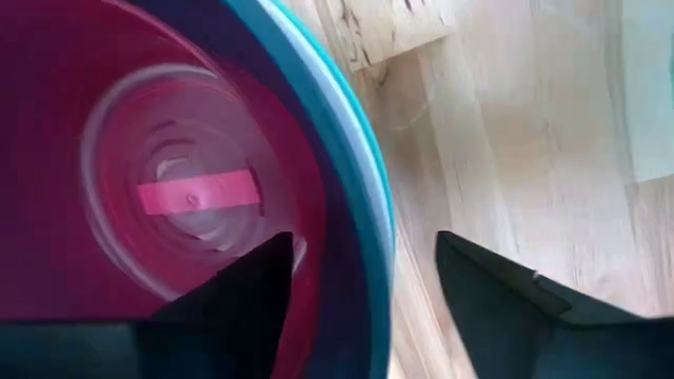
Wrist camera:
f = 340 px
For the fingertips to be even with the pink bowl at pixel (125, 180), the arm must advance 46 mm.
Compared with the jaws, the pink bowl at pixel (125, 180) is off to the left.
